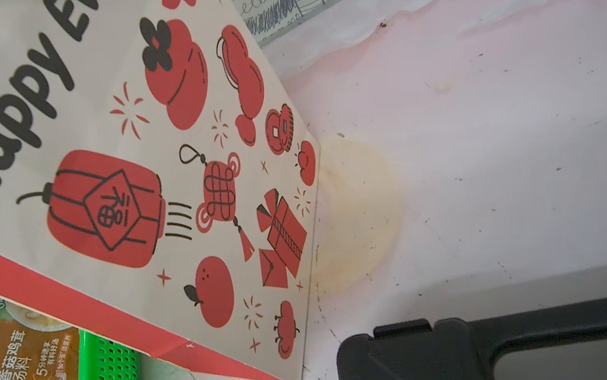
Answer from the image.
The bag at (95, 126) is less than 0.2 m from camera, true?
yes
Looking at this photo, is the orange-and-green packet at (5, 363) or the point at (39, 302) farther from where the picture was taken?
the orange-and-green packet at (5, 363)
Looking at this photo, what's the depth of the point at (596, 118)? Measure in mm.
I'd estimate 299 mm.
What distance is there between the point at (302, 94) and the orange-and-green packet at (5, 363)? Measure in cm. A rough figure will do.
I'd say 38 cm.
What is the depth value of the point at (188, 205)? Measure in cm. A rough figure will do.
Estimated at 19 cm.
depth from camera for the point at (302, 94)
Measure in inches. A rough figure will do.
Somewhere near 17 in.
